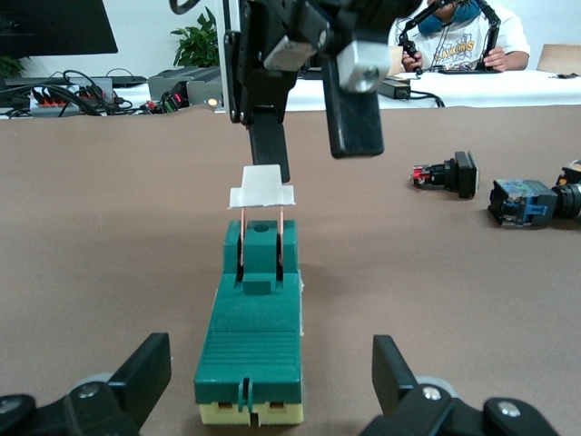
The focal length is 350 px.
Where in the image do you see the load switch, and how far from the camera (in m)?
(255,337), 0.158 m

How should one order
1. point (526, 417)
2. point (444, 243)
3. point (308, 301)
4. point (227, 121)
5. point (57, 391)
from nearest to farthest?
point (526, 417), point (57, 391), point (308, 301), point (444, 243), point (227, 121)

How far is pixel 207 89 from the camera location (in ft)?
2.54

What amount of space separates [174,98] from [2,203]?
47.4 cm

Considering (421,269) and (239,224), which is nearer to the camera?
(239,224)

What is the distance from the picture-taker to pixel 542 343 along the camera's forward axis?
190 millimetres

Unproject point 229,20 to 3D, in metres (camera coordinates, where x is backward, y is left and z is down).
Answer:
(-0.598, 0.110, -0.345)

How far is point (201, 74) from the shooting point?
865 millimetres

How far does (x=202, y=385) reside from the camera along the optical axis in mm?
139

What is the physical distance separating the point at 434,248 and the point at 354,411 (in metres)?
0.16

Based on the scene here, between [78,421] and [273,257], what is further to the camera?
[273,257]

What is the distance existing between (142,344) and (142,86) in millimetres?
1139

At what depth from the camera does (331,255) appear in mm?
266

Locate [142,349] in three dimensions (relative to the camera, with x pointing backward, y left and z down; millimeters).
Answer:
(-134, 58, 49)

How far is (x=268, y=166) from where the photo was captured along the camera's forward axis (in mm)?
230

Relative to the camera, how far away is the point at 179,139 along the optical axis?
0.54 m

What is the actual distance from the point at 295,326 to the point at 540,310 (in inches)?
6.20

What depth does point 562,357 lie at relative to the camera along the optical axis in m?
0.18
